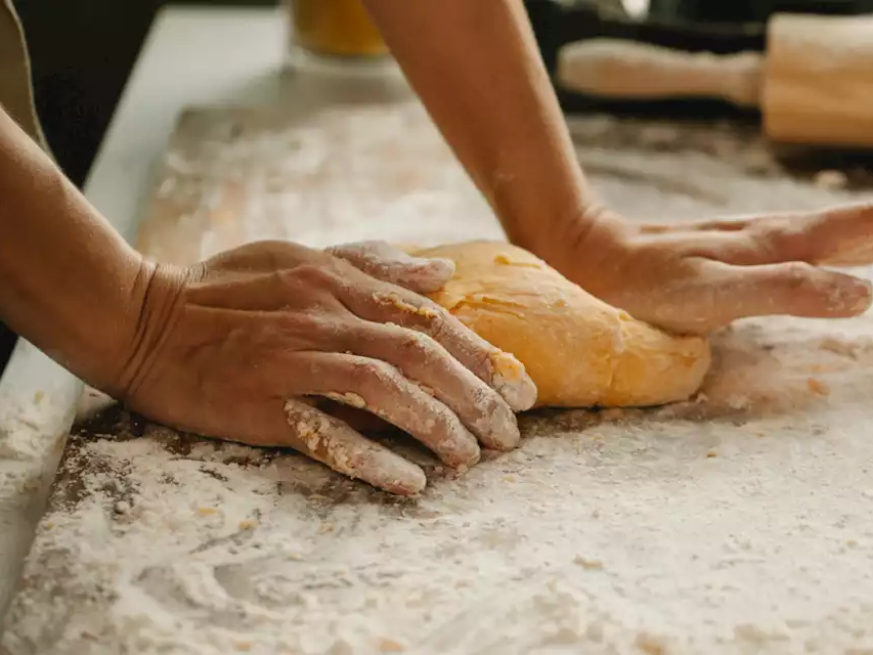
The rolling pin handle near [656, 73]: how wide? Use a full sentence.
To grasp the rolling pin handle near [656, 73], the gripper must open about 2.9 centimetres.

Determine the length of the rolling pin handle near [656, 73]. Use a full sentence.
From one end to the other, the rolling pin handle near [656, 73] is roughly 11.1 centimetres.

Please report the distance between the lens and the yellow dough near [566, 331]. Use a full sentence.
In camera coordinates, the yellow dough near [566, 331] has a depth of 74.6 centimetres.

